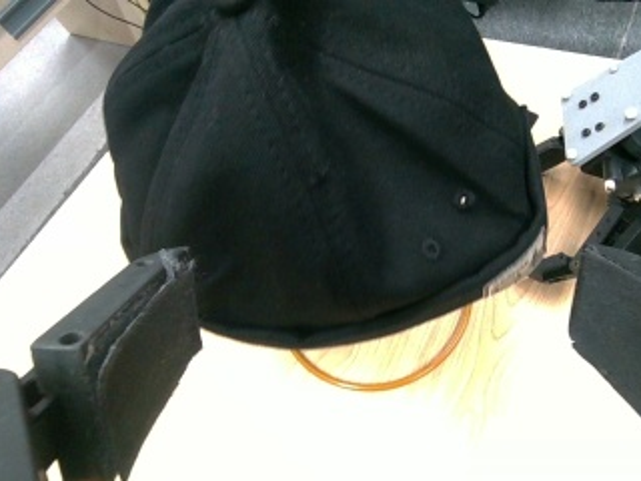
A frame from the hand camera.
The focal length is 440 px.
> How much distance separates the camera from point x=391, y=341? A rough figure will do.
33 centimetres
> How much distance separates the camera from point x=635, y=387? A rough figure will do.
8 centimetres
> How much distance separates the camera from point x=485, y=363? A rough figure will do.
30 centimetres
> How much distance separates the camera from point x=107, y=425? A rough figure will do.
6 centimetres
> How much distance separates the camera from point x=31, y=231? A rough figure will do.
130 centimetres
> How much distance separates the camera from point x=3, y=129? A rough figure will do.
156 centimetres
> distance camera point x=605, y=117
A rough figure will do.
23 centimetres
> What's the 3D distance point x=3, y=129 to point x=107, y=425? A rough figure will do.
190 centimetres
